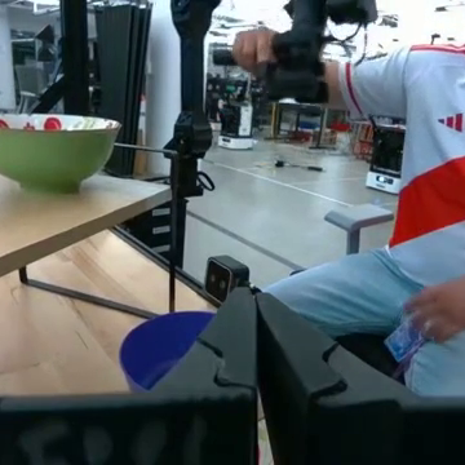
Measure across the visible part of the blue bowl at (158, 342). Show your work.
Actual span ~ 7.2 cm
Opposite edges: (125, 375), (189, 312)
Span in pixels = sqrt((189 - 125)**2 + (375 - 312)**2) = 90 px
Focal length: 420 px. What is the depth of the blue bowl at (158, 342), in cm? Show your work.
Distance = focal length * actual span / span in pixels = 420 * 7.2 / 90 = 33.6 cm
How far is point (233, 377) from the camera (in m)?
0.062
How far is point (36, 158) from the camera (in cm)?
33.3
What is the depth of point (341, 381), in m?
0.062
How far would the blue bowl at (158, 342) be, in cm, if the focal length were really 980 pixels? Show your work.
Distance = focal length * actual span / span in pixels = 980 * 7.2 / 90 = 78.4 cm
